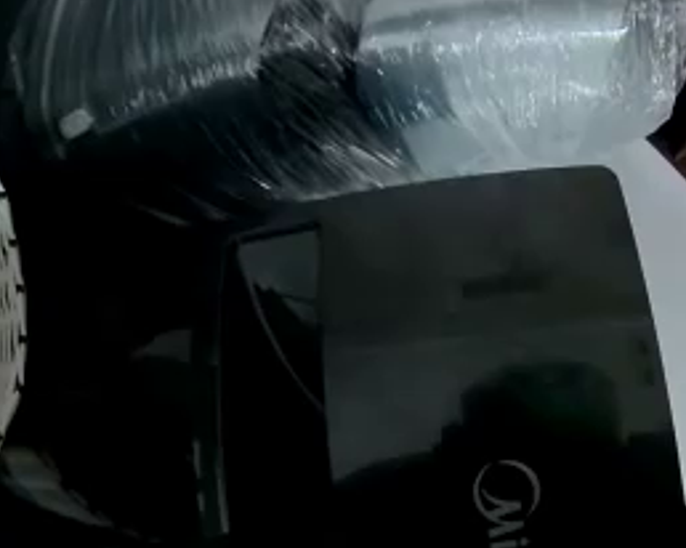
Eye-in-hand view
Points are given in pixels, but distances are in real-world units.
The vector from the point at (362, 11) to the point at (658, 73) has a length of thirty-five centimetres.
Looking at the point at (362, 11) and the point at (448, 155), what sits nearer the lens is the point at (362, 11).
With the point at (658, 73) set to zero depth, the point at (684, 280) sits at eighty-three centimetres.
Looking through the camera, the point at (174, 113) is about forty-nine centimetres away.
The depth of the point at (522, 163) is sixty centimetres.
